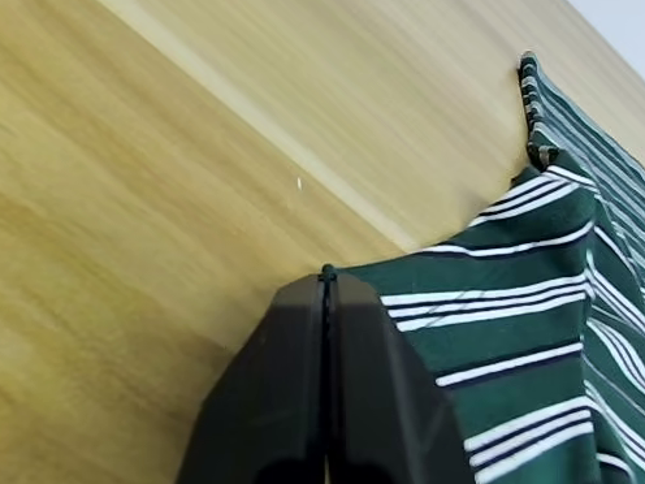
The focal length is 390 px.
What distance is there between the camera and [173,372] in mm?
83

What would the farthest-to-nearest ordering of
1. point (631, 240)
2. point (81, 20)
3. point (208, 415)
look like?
point (631, 240), point (81, 20), point (208, 415)

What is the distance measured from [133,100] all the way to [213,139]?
23mm

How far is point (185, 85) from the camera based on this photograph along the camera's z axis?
120mm

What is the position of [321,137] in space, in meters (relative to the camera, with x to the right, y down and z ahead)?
(0.000, -0.038, 0.141)

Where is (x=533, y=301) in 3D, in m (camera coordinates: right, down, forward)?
(0.072, 0.020, 0.136)

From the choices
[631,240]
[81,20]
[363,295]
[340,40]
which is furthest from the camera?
[631,240]

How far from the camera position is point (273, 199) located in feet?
0.38

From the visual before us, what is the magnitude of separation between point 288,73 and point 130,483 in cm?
13.4

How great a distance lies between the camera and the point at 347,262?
0.12 meters

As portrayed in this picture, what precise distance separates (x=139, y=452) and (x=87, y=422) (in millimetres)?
11

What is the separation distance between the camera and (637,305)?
0.634ft

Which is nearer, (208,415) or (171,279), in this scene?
(208,415)

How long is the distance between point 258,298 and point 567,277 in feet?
0.39

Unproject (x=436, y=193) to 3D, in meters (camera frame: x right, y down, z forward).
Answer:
(0.046, -0.020, 0.162)

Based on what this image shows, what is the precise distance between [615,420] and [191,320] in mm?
155

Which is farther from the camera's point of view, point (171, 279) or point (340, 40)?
point (340, 40)

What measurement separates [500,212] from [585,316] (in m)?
0.05

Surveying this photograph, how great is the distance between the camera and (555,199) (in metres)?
0.18

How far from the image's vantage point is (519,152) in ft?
0.74

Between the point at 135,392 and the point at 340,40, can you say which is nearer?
the point at 135,392

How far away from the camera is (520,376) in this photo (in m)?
0.12

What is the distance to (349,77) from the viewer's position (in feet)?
0.55
